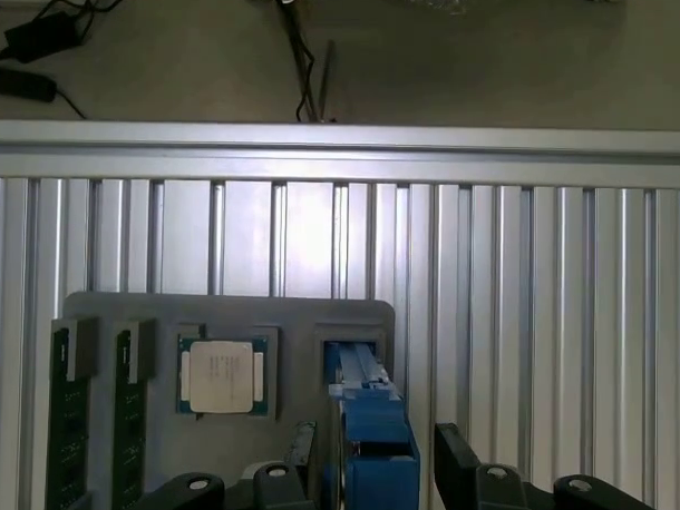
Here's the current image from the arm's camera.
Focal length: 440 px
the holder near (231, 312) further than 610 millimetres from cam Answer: No.
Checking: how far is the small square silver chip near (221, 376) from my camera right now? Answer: About 253 millimetres.
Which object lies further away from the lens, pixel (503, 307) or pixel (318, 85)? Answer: Pixel (318, 85).
